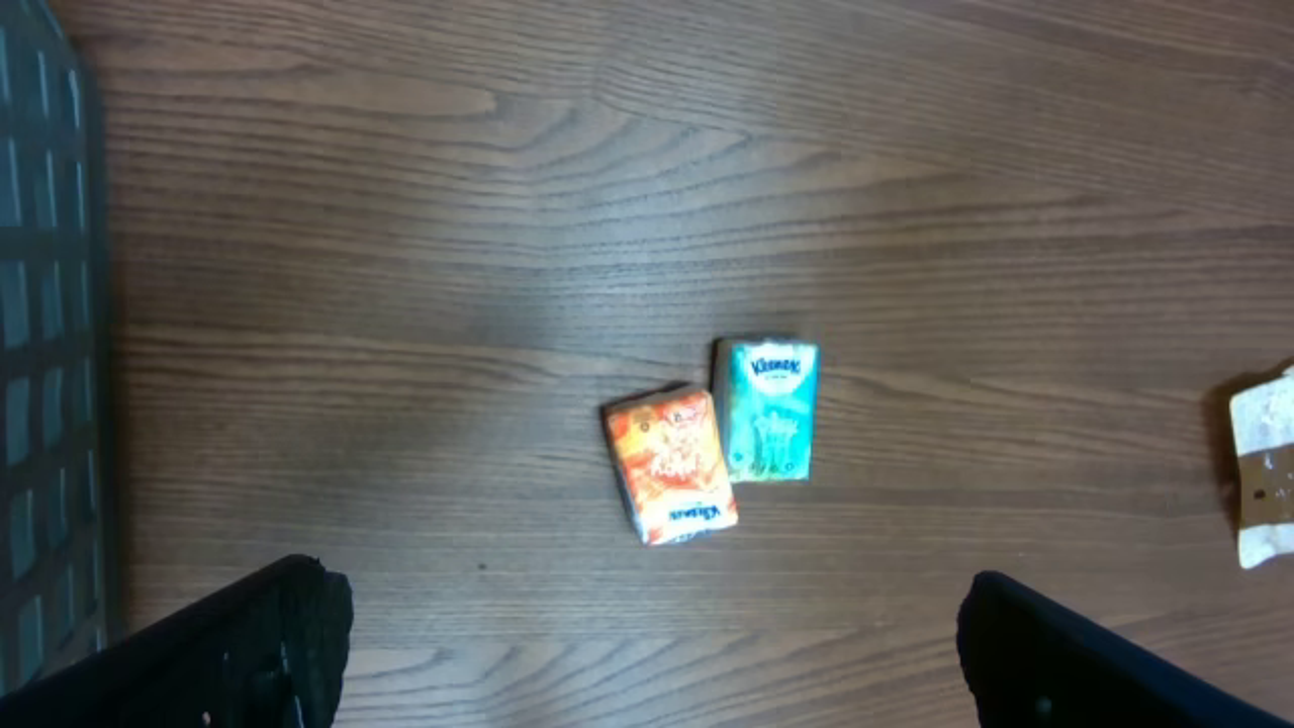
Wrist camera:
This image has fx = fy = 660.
- The snack bag @ (x=662, y=431) less wide than 13 cm? Yes or no?
- yes
- What is the Euclidean distance between the snack bag @ (x=662, y=431) and the teal tissue pack @ (x=765, y=367) (centimeters)?
- 6.2 cm
- So how long's the teal tissue pack @ (x=765, y=367) (centimeters)?
- 7.3 cm
- How wide does the teal tissue pack @ (x=765, y=367) measure (centimeters)?
- 5.1 cm
- What's your best estimate of how long the snack bag @ (x=662, y=431) is (centimeters)?
- 7.7 cm
- If I'm looking through this camera, how far away is the teal tissue pack @ (x=765, y=367) (centimeters)?
- 33.5 cm
